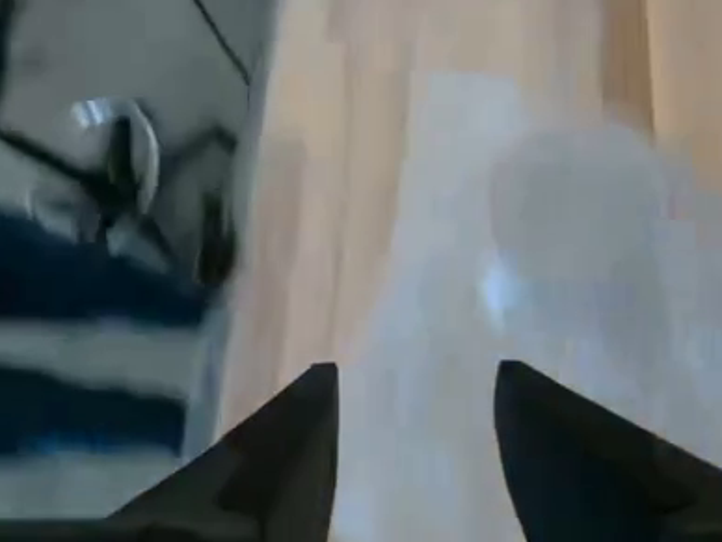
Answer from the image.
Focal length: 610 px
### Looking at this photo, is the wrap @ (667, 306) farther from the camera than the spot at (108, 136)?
nope

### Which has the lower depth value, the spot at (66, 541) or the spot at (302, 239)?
the spot at (66, 541)

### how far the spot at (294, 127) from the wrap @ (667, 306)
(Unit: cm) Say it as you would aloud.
thirty-three centimetres

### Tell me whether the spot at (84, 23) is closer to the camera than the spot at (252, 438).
nope

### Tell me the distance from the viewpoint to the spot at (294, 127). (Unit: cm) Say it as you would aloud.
fifty-three centimetres

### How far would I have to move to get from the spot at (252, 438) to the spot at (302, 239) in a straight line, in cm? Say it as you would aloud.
forty-two centimetres

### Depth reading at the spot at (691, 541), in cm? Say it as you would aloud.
five centimetres

